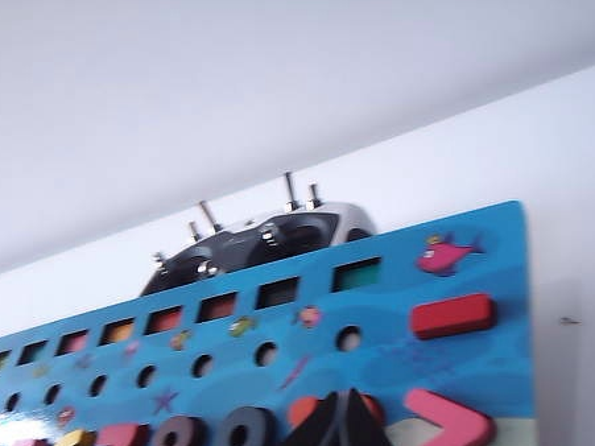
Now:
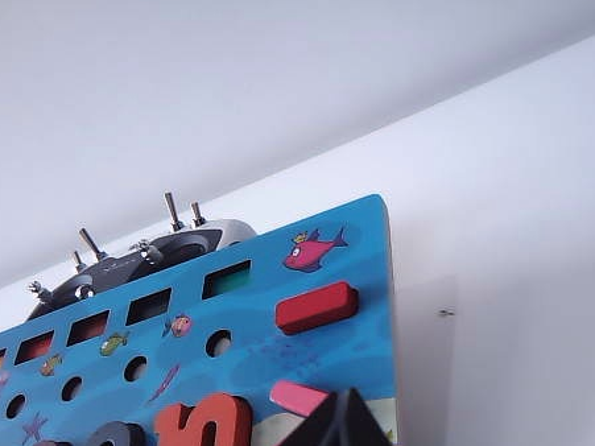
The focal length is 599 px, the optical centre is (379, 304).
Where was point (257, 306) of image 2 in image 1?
[388, 306]
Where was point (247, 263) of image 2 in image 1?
[376, 259]
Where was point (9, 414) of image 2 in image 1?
[140, 384]
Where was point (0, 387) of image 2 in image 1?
[129, 355]
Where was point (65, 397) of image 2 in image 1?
[194, 374]
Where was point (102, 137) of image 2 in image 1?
[207, 102]
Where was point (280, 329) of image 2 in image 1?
[414, 334]
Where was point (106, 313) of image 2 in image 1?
[233, 294]
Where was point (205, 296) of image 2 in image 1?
[333, 289]
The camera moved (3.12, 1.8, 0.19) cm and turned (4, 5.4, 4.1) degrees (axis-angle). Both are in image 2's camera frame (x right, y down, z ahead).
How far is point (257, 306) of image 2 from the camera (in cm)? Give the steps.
Same point in image 1: (388, 306)
Lens distortion: small
With the camera's turn undone = (388, 306) rotated by (-4, -5.4, -4.1) degrees = (333, 349)
Parallax in x = 333 - 257 = 76 px
Pixels from centre = 333 - 379 = -46 px
Depth = (focal length * move right - pixels from centre * move ahead) / parallax = (599 * 3.12 - (-46) * 0.19) / 76 = (1868.88 - (-8.74)) / 76 = 1877.62 / 76 = 24.7 cm
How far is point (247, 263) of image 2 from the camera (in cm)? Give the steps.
Same point in image 1: (376, 259)
Lens distortion: small
With the camera's turn undone = (376, 259) rotated by (-4, -5.4, -4.1) degrees = (318, 303)
Parallax in x = 318 - 247 = 71 px
Pixels from centre = 318 - 379 = -61 px
Depth = (focal length * move right - pixels from centre * move ahead) / parallax = (599 * 3.12 - (-61) * 0.19) / 71 = (1868.88 - (-11.59)) / 71 = 1880.47 / 71 = 26.5 cm
